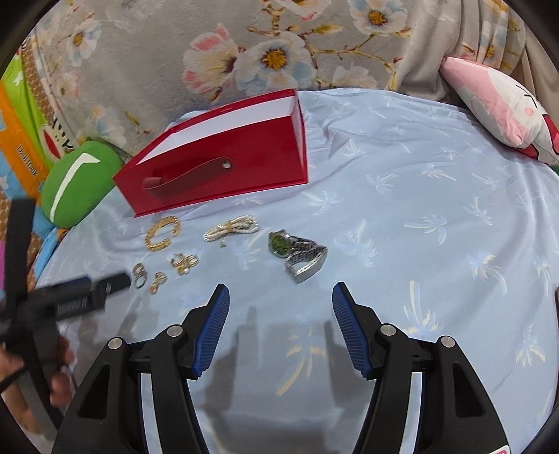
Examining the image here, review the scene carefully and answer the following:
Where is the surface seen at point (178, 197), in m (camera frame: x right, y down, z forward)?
(-0.161, -0.058, 0.310)

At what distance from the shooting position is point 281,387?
0.117m

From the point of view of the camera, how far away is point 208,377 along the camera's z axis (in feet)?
0.425

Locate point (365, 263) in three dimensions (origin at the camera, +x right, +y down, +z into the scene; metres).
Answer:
(0.071, 0.024, 0.171)

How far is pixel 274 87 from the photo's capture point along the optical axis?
50.5cm

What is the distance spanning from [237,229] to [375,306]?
0.524 ft

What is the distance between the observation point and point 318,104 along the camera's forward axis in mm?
425

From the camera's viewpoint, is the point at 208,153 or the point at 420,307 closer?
the point at 420,307

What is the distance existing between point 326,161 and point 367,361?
0.943ft

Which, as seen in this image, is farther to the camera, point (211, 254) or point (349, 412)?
point (211, 254)

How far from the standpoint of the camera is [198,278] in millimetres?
203

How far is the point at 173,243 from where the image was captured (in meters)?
0.254

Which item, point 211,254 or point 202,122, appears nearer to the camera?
point 211,254

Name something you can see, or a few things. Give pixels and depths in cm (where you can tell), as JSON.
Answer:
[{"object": "floral grey blanket", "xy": [280, 45]}, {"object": "pink plush pillow", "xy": [503, 108]}, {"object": "blue sheet", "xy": [437, 217], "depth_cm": 18.4}, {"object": "watch", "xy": [297, 253], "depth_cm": 18.3}]

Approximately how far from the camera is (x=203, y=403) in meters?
0.114

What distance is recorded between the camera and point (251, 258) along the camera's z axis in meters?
0.206

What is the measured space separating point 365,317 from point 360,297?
71 millimetres

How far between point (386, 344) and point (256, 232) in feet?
0.595
